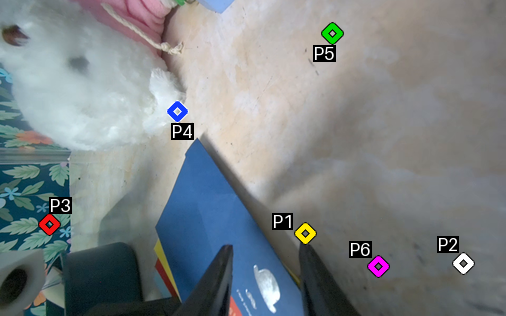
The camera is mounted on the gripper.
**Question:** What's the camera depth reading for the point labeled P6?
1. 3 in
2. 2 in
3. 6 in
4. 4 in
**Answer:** 1

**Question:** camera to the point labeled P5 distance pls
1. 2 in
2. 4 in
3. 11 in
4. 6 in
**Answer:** 2

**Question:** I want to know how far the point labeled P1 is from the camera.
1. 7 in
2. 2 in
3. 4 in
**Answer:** 3

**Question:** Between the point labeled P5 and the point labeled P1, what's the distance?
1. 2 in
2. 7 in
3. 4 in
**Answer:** 3

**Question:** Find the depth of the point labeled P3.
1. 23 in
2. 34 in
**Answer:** 1

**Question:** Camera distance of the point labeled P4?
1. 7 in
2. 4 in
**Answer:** 1

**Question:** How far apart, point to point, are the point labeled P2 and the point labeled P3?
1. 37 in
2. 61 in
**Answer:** 1

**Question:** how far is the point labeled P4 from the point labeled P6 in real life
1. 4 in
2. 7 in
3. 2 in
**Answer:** 2

